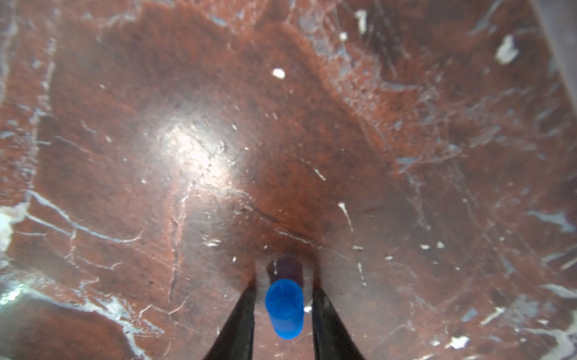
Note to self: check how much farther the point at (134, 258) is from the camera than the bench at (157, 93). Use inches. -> 1
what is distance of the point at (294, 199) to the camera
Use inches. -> 3
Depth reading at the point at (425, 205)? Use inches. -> 3
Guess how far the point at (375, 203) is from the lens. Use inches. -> 3
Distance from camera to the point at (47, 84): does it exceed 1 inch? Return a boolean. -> True
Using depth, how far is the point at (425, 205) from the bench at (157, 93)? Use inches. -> 4
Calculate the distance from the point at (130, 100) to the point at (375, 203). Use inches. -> 4
